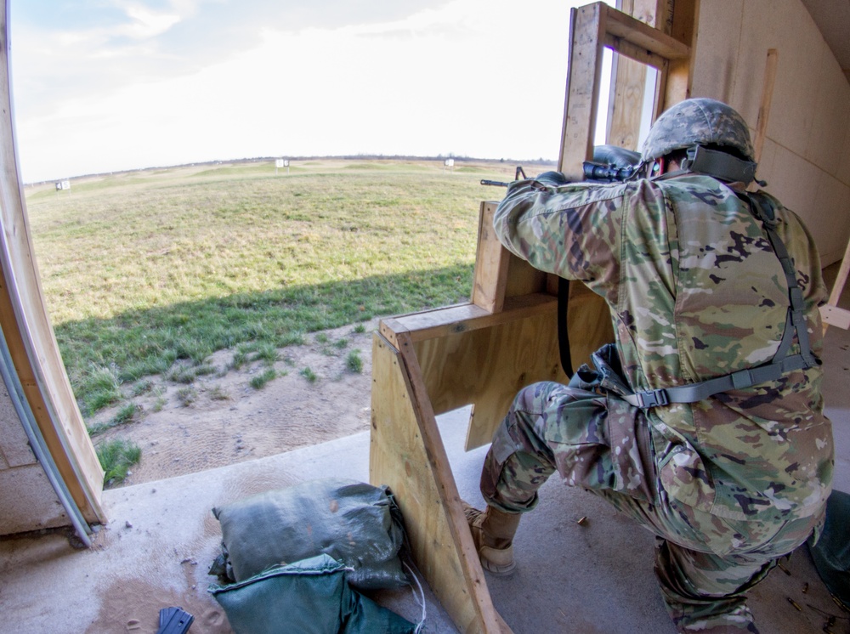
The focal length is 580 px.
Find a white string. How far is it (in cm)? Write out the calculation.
Pixel: (418, 602)
Edges: (405, 562), (422, 631)
Size in the image = √((422 - 405)² + (631 - 562)²) = 71 px
True size ≈ 17.6 cm
Depth = focal length · true size / size in the image = 580 · 17.6 / 71 = 143.8 cm
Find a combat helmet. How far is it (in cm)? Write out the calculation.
Pixel: (700, 135)
Edges: (650, 128), (751, 144)
Size in the image = √((751 - 650)² + (144 - 128)²) = 102 px
True size ≈ 22.9 cm
Depth = focal length · true size / size in the image = 580 · 22.9 / 102 = 130.2 cm
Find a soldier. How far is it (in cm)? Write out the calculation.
Pixel: (678, 366)
Edges: (670, 111), (687, 630)
Size in the image = √((687 - 670)² + (630 - 111)²) = 519 px
True size ≈ 108.2 cm
Depth = focal length · true size / size in the image = 580 · 108.2 / 519 = 120.9 cm
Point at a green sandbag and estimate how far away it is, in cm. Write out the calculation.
Pixel: (316, 531)
Edges: (221, 526), (403, 534)
Size in the image = √((403 - 221)² + (534 - 526)²) = 182 px
True size ≈ 48.7 cm
Depth = focal length · true size / size in the image = 580 · 48.7 / 182 = 155.2 cm
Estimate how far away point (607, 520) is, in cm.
191.2
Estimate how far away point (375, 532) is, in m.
1.554
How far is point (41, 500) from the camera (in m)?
1.605
